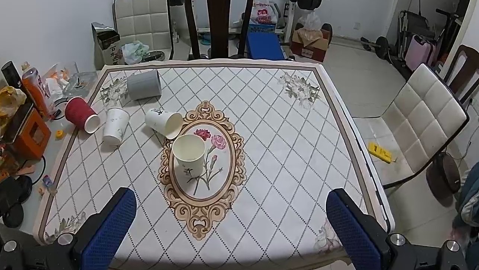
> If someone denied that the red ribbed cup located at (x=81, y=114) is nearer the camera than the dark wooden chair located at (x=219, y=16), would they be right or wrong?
wrong
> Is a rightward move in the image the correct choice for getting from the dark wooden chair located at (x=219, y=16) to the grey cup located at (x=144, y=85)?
no
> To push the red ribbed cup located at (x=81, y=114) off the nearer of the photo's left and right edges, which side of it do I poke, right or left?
right
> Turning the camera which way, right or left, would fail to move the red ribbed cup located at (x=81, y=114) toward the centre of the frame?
right
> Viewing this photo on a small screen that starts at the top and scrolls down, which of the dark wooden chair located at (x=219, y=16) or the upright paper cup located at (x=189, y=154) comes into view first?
the dark wooden chair
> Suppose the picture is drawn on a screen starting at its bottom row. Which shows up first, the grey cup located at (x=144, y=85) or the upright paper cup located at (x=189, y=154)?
the upright paper cup
